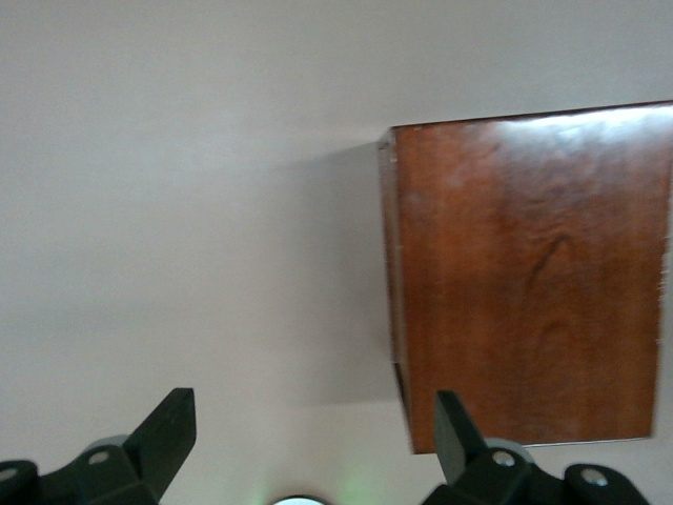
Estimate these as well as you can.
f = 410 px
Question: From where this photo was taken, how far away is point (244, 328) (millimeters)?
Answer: 649 millimeters

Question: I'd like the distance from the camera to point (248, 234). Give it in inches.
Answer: 24 inches

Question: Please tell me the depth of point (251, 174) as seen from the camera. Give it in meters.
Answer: 0.60 meters

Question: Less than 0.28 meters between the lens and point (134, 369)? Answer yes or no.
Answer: No

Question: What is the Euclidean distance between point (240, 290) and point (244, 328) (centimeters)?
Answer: 6 centimeters

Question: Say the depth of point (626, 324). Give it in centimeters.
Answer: 41 centimeters

